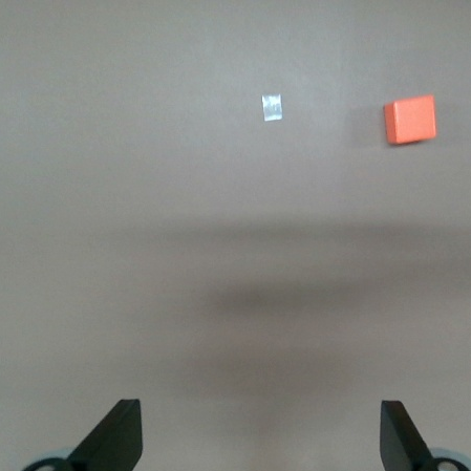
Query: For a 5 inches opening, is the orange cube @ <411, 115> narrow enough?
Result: Yes
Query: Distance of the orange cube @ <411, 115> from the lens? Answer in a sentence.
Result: Seen from the camera, the orange cube @ <411, 115> lies at a depth of 19.4 inches.
